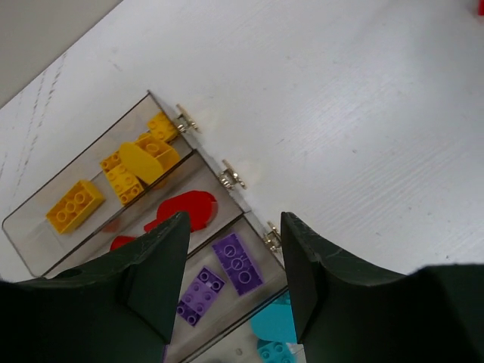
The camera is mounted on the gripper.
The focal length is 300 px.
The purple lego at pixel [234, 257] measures 3.0 centimetres across.
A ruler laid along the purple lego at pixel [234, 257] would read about 6.3 centimetres.
